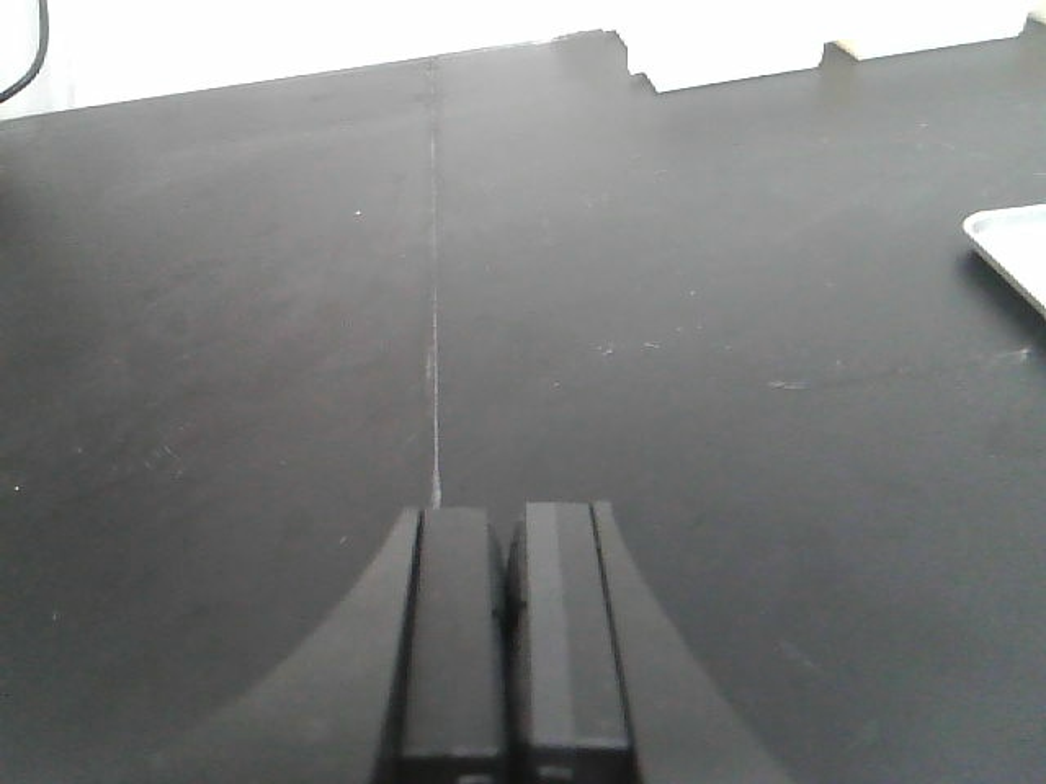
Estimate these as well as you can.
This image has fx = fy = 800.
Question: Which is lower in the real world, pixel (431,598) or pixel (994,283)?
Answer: pixel (994,283)

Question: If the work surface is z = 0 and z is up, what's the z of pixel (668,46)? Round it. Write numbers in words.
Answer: four centimetres

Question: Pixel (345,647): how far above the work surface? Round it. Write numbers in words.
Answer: fifteen centimetres

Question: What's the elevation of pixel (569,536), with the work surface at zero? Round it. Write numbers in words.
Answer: fourteen centimetres

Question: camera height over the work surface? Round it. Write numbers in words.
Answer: twenty-two centimetres

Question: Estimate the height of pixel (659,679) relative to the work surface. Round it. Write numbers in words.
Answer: fifteen centimetres

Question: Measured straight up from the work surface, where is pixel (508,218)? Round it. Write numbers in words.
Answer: zero centimetres

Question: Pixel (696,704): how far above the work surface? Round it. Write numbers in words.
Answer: fifteen centimetres

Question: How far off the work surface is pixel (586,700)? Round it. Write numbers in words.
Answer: fifteen centimetres

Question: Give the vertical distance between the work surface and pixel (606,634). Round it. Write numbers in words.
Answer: fourteen centimetres

